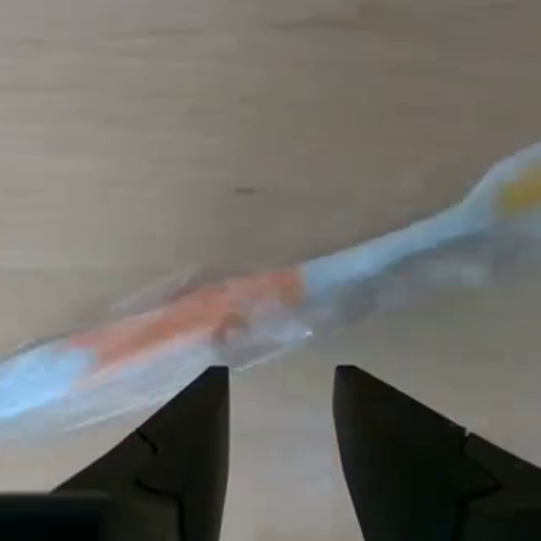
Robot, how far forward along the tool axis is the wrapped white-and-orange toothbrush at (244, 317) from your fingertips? about 0.7in
